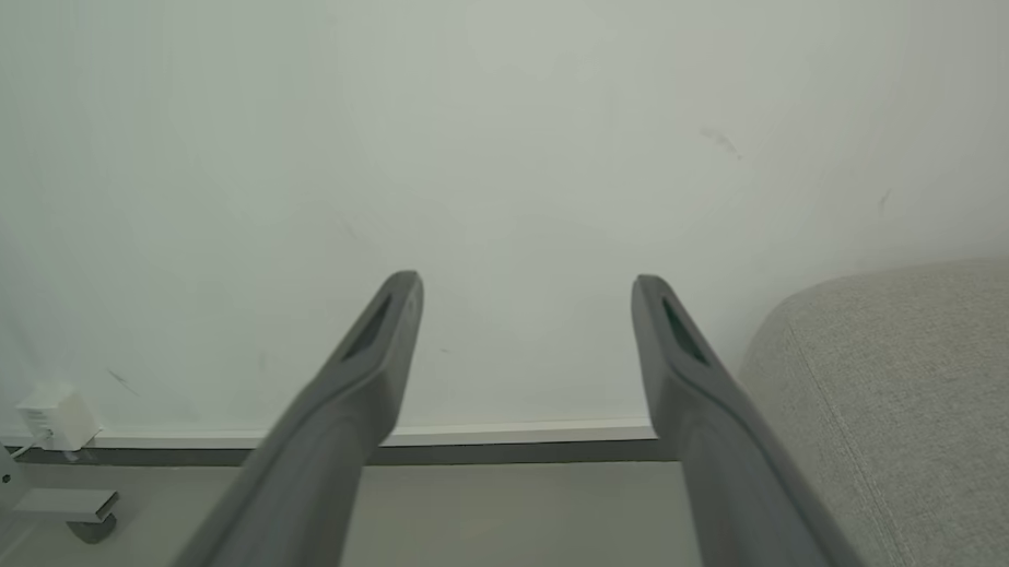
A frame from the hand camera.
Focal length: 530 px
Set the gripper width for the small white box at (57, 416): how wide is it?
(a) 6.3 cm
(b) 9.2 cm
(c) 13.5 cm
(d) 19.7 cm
(b)

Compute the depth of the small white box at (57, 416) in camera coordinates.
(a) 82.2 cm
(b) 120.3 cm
(a)

